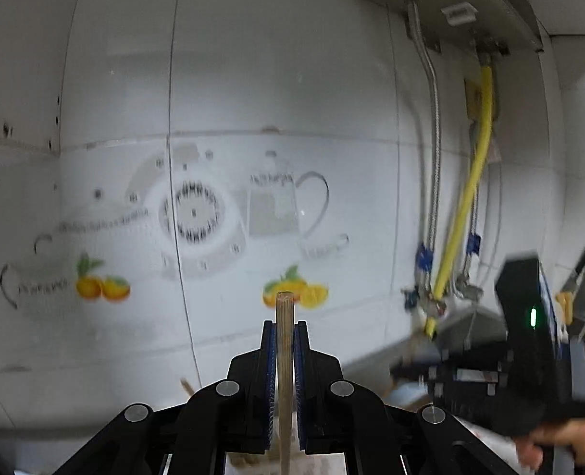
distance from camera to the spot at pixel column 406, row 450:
0.059 m
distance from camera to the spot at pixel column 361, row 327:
0.472 m
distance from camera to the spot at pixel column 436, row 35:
0.426 m
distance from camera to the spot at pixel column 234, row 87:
0.305 m
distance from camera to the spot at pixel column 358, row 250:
0.433 m
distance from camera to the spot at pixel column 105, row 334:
0.288 m
